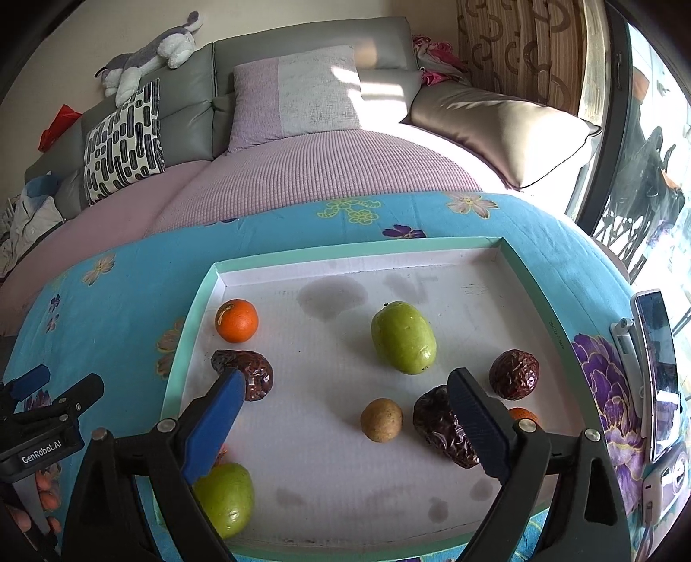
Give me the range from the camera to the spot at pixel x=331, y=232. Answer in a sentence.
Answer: The camera is 30.0 centimetres from the spot at pixel x=331, y=232.
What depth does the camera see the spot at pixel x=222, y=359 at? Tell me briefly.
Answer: 17.1 centimetres, roughly.
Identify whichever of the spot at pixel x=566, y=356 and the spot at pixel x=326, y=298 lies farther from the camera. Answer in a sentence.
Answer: It's the spot at pixel x=326, y=298.
